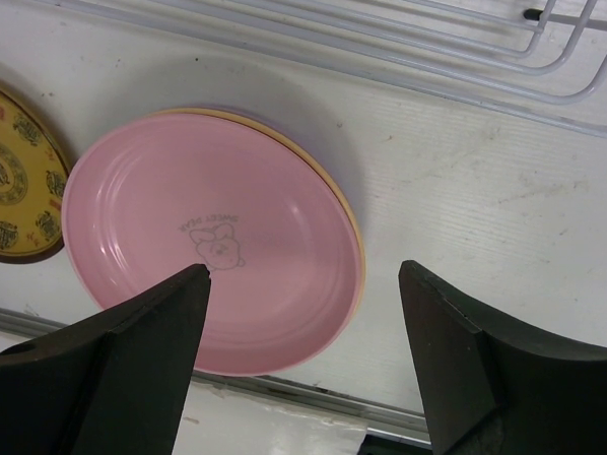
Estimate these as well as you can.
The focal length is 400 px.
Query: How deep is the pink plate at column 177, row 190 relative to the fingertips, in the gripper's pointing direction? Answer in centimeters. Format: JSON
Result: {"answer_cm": 9.6}
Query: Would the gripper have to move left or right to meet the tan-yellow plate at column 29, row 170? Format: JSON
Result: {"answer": "left"}
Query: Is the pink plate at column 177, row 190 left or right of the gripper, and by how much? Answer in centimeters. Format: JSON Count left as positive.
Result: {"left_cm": 8.3}
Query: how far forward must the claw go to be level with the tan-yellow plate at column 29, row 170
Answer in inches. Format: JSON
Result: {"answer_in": 5.3}
